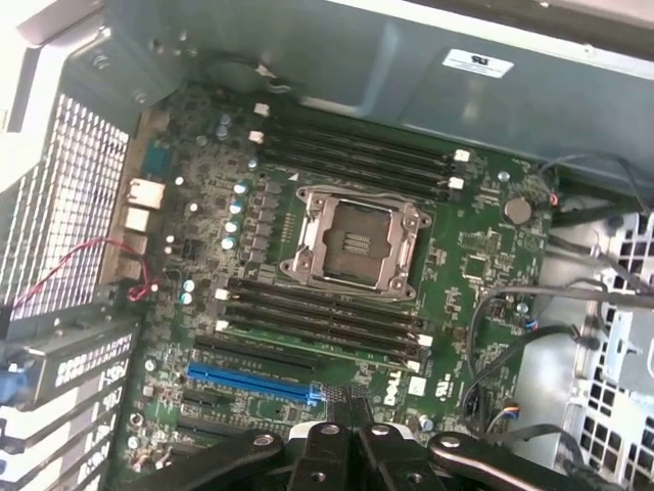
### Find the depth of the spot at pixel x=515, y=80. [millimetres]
206 mm

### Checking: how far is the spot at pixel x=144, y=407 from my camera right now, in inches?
11.8 in

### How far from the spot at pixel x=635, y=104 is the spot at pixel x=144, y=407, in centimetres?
36.5 cm

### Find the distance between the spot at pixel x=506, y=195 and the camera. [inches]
12.2 in

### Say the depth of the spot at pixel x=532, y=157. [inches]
12.0 in

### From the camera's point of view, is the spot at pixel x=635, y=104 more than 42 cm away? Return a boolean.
false

